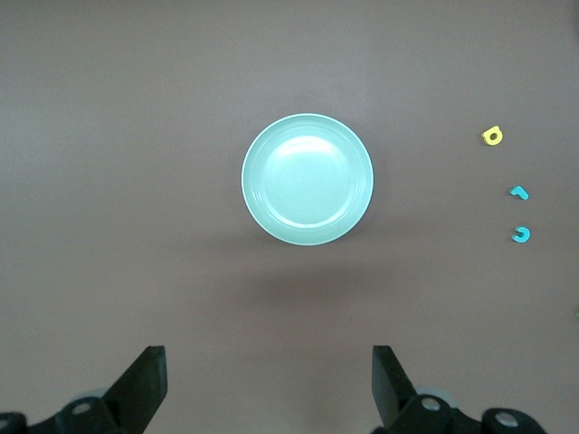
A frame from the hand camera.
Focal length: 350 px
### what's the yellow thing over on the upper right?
a small yellow toy letter or number

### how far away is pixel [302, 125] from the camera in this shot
approx. 528mm

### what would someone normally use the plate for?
it's normally used for serving or eating food.

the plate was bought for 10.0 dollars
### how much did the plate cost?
10.0 dollars

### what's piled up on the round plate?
nothing is piled on it, the plate is empty.

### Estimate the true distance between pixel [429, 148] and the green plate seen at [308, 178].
approx. 191mm

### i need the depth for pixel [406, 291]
approx. 575mm

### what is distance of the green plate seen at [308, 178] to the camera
approx. 545mm

